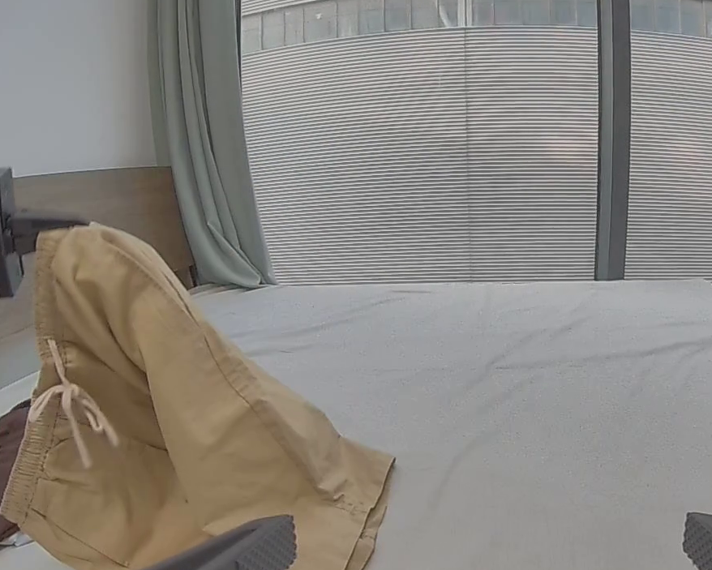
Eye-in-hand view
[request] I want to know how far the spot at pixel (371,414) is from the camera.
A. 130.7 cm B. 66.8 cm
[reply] B. 66.8 cm
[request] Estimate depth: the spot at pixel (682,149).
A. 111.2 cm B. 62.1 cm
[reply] A. 111.2 cm
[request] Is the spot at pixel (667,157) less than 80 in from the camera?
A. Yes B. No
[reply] A. Yes
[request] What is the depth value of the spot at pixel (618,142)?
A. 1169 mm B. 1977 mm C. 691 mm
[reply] A. 1169 mm
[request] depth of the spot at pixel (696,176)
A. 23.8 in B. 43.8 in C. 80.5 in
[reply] B. 43.8 in
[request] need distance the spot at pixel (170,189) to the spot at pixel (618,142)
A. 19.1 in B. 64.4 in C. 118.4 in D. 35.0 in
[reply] B. 64.4 in
